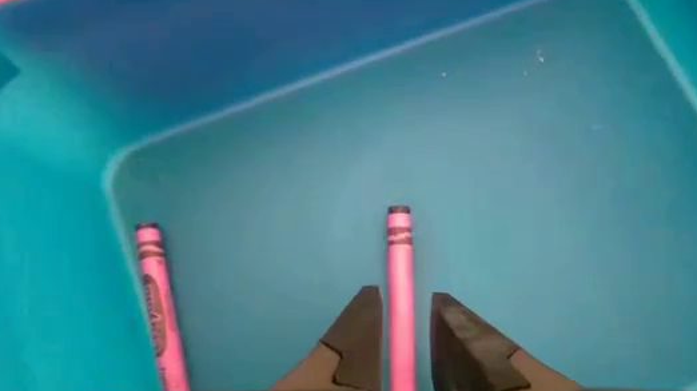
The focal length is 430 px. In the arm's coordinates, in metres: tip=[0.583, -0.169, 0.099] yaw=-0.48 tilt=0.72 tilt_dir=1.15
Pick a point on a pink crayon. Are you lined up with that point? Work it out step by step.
Pink crayon: pixel (399, 283)
Going straight down, the gripper lands at: (403, 337)
Error right in the picture ~ -0.001 m
Error up in the picture ~ 0.019 m
Picture right, in the arm's axes = (cos(yaw), sin(yaw)) = (cos(-0.48), sin(-0.48)) = (0.887, -0.462)
Picture up, in the arm's axes = (-sin(yaw), cos(yaw)) = (0.462, 0.887)
Move = error right * picture right + error up * picture up = -0.001 * (0.887, -0.462) + 0.019 * (0.462, 0.887) = (0.008, 0.017) m
Goal = tip + move = (0.583, -0.169) + (0.008, 0.017) = (0.591, -0.152) m
Distance to move = sqrt(0.008**2 + 0.017**2) = 0.019 m
Lined up (within 0.02 m)? 0.019 < 0.02, so yes
